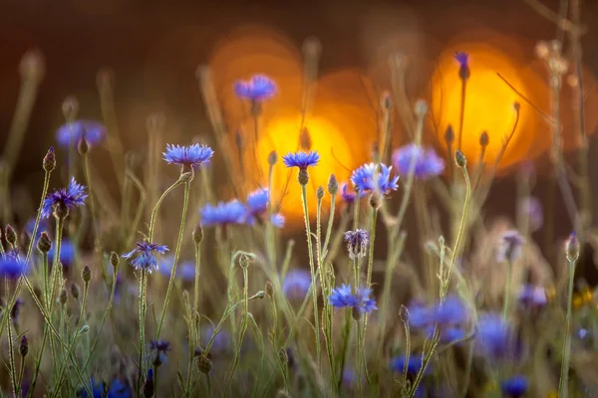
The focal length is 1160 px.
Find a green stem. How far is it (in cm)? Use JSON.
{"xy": [313, 275], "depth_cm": 88.6}
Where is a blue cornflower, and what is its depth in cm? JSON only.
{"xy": [420, 159], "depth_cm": 116.6}
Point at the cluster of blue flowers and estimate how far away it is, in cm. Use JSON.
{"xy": [353, 298], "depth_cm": 90.0}
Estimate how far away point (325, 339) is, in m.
0.904
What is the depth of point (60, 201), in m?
0.909
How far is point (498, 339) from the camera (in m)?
0.926
